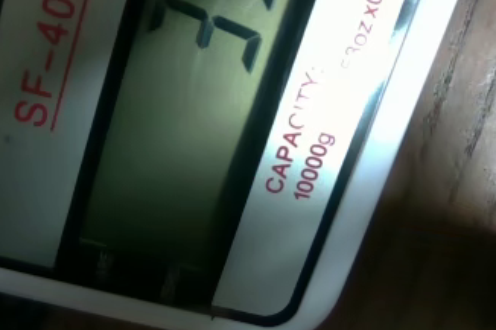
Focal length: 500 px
Distance from the fingertips to the scale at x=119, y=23: 6 cm.
